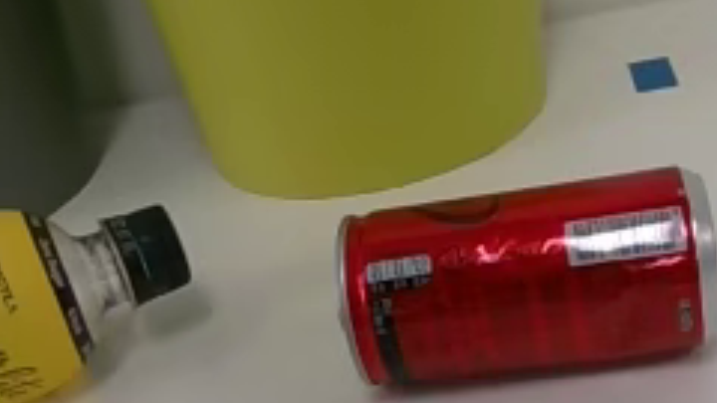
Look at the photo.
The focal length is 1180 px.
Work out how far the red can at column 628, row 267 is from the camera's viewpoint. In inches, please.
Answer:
Around 12.6 inches.
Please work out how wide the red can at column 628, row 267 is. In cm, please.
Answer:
5.1 centimeters
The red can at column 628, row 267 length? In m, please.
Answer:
Roughly 0.105 meters.
